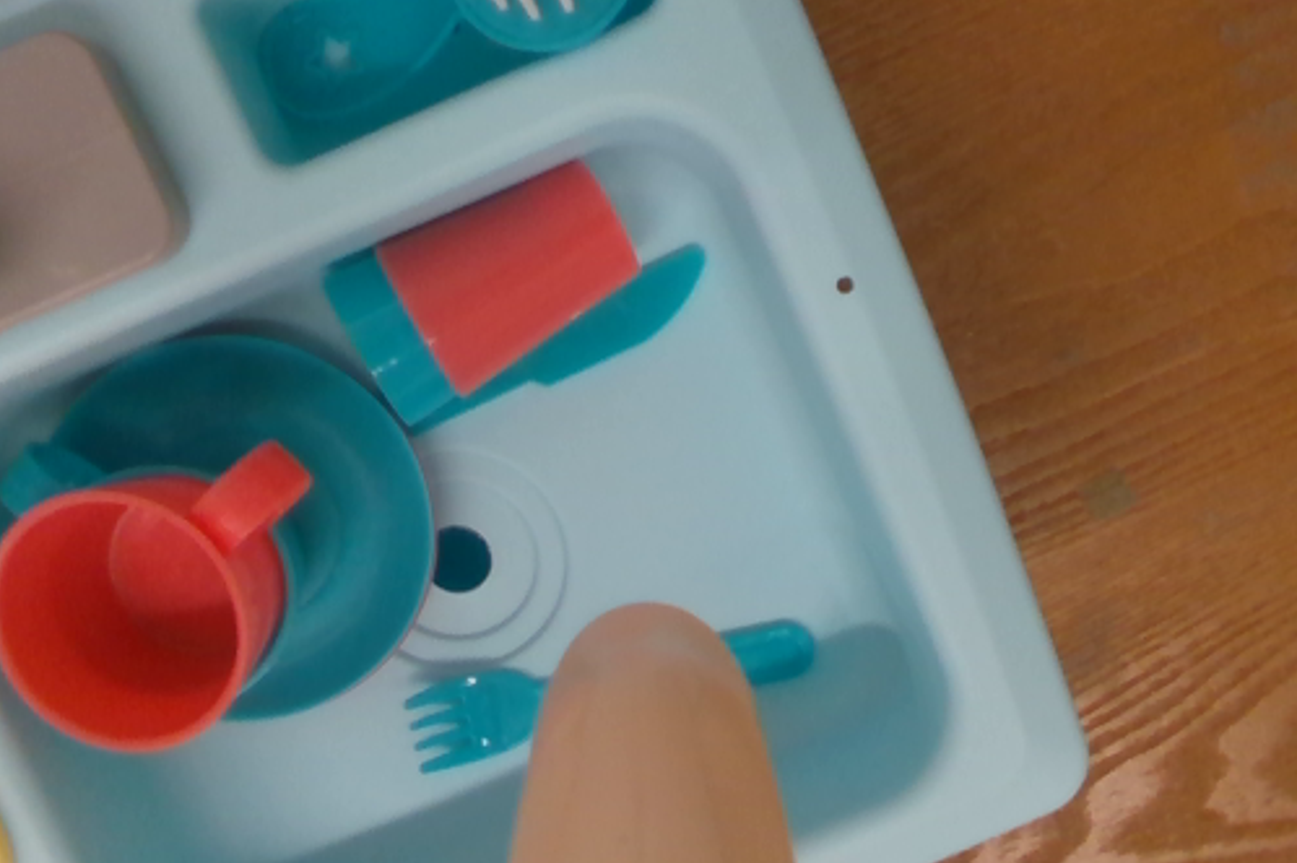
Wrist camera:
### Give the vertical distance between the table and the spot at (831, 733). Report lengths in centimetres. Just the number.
5.2

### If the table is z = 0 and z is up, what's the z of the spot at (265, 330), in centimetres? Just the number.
3.4

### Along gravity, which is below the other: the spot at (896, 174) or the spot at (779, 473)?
spot at (896, 174)

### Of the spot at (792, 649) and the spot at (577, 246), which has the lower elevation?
spot at (792, 649)

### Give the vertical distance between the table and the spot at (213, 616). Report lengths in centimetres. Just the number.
6.8

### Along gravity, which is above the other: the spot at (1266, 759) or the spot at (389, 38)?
spot at (389, 38)

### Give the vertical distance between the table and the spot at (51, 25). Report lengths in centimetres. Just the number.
9.0

